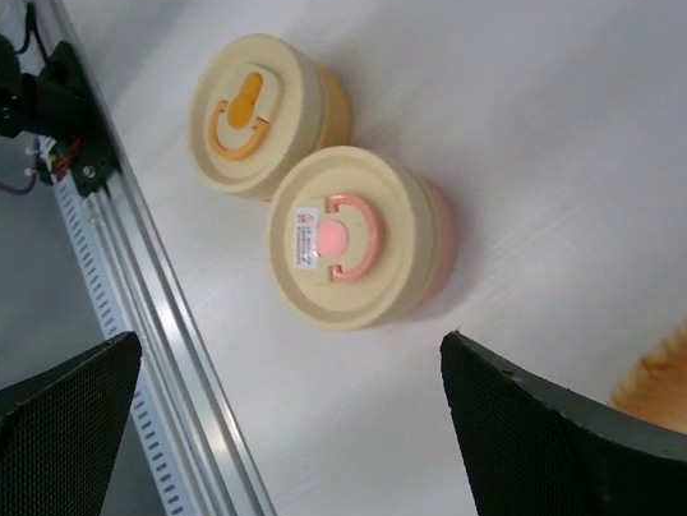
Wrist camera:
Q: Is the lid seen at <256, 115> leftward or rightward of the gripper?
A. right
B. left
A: B.
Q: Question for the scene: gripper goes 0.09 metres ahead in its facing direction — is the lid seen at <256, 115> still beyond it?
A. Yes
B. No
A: A.
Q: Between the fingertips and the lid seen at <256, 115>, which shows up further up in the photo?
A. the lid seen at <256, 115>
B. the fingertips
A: A.
